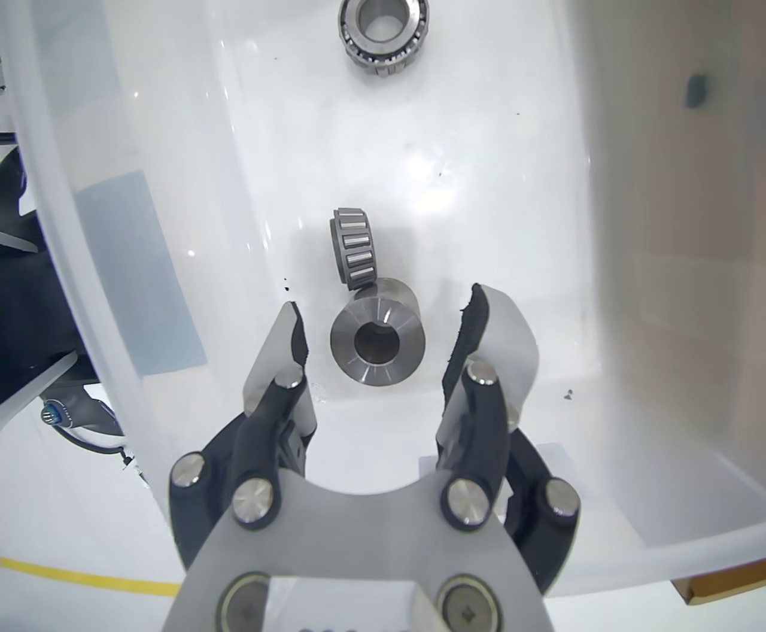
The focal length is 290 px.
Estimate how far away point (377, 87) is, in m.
0.132
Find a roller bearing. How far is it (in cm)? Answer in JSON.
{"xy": [353, 255], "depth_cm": 11.7}
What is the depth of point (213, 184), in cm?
15.1
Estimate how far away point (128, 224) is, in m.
0.162
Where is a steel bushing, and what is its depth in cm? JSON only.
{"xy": [377, 341], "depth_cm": 11.7}
